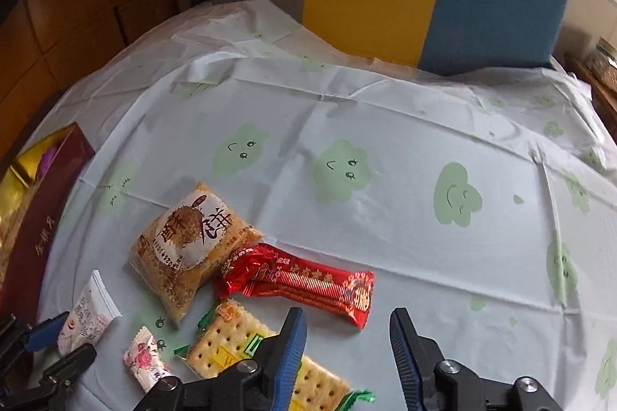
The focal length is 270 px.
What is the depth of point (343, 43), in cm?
64.9
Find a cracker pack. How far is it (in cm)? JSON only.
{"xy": [234, 340], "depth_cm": 13.6}
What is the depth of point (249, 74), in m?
0.26
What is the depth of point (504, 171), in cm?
23.3
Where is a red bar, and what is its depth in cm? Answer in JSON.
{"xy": [305, 283], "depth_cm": 15.7}
